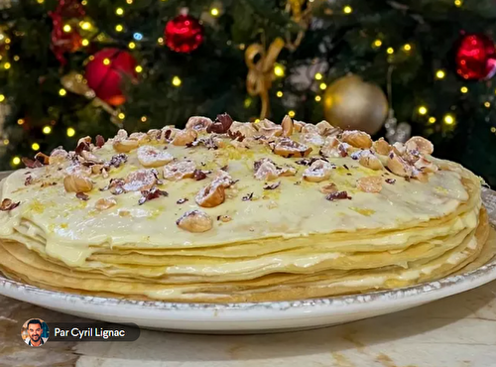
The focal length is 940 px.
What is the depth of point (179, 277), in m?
0.608
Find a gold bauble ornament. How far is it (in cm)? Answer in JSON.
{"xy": [355, 104], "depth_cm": 100.8}
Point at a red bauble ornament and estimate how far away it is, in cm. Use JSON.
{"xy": [110, 73], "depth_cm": 105.0}
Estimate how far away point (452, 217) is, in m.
0.644
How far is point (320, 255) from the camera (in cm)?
61.0
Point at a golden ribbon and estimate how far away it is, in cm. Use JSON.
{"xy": [262, 70], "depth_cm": 103.8}
